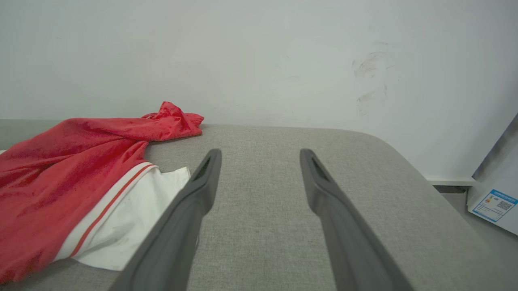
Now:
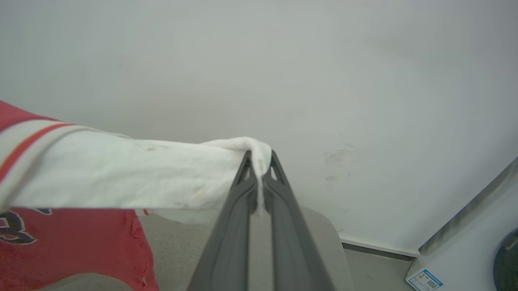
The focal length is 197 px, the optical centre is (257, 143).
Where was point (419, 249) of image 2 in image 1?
[472, 176]
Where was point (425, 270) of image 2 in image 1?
[492, 191]
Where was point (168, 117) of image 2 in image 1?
[153, 55]
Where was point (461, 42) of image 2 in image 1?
out of view
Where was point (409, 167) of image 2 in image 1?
[457, 62]
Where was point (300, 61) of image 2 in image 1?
out of view
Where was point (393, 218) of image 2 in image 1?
[442, 139]
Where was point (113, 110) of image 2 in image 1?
[87, 61]
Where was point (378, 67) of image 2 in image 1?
out of view
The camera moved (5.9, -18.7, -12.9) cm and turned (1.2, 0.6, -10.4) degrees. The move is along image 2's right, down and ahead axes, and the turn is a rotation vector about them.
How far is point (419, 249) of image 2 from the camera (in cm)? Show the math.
Same point in image 1: (472, 176)
Lens distortion: too large to triangulate
Depth by eye ≈ 83.4 cm
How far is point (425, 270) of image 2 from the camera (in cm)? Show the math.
Same point in image 1: (492, 191)
Lens distortion: too large to triangulate
Depth by eye ≈ 71.6 cm
